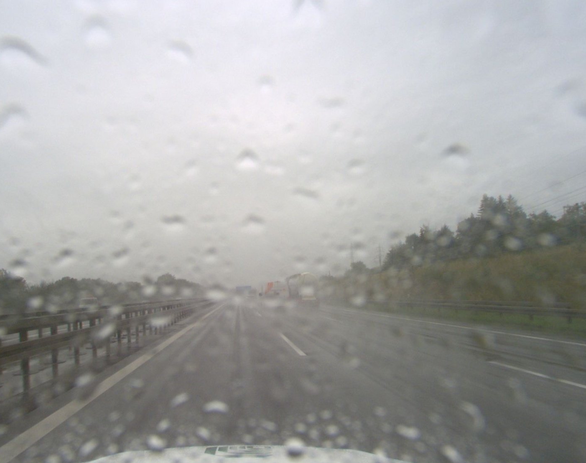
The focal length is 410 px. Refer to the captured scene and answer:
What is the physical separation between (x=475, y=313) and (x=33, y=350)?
68.4 ft

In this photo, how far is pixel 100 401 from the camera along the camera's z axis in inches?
218

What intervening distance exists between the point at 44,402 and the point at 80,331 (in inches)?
182

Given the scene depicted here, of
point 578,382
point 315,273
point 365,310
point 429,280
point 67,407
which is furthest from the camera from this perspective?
point 315,273

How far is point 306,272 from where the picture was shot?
45.4m

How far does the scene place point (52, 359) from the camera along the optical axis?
28.1 ft

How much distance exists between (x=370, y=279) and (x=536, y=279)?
18521 mm

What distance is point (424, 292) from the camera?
3760cm

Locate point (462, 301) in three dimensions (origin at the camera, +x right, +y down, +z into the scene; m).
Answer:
(9.24, 4.00, 24.05)

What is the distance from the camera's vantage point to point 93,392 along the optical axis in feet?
18.5

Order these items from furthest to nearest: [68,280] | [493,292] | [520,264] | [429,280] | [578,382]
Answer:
[68,280], [429,280], [520,264], [493,292], [578,382]

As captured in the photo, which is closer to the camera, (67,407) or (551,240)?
(67,407)

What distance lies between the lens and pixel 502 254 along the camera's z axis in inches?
1382

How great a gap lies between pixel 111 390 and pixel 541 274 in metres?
26.2

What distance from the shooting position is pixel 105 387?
6.13 metres

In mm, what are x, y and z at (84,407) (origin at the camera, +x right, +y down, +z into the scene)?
(-2948, 2435, 5074)

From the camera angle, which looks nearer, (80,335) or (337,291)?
(80,335)

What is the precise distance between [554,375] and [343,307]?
36526 mm

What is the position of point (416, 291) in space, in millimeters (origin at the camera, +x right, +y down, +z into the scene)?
(8113, 4226, 28892)

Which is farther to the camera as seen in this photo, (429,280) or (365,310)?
(365,310)

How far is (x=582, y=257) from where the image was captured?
25927 mm

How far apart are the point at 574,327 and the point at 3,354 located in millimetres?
17860

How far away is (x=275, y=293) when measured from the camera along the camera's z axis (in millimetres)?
31386
